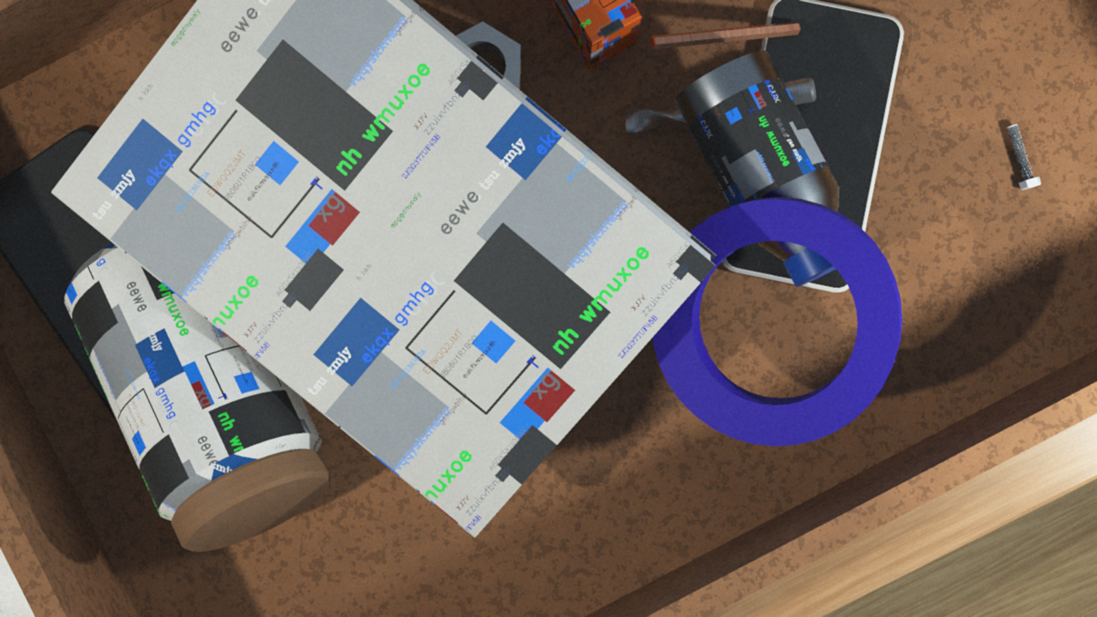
What's the z-distance of the point at (644,536) from the camera? -> 0.975m
What's the z-distance of the book at (386,233) from the camera? -> 0.861m
What's the z-distance of the bottle at (759,147) from the camera? -> 0.907m
What's the z-distance of the point at (50,80) from the camera? -> 0.986m
What's the z-distance of the point at (305,239) from the camera? -> 0.865m
What's the z-distance of the point at (36,548) from the camera? -> 0.866m
Looking at this photo, what's the depth of the point at (684,174)? -> 0.983m
How far does the camera sit from the point at (773,240)? -> 0.882m
